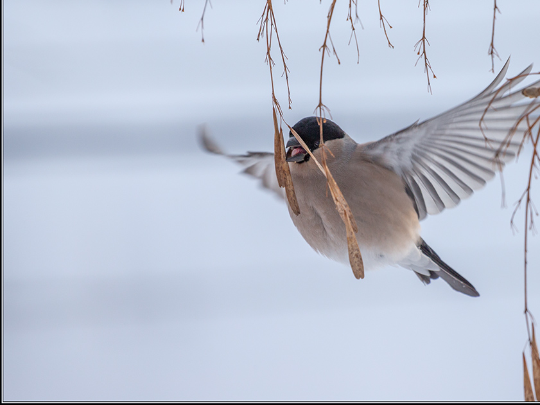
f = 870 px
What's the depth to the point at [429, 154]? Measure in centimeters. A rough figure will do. 48
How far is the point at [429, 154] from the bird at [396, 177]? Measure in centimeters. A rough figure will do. 3
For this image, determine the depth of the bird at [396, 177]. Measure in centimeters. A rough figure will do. 49
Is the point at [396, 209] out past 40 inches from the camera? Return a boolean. False
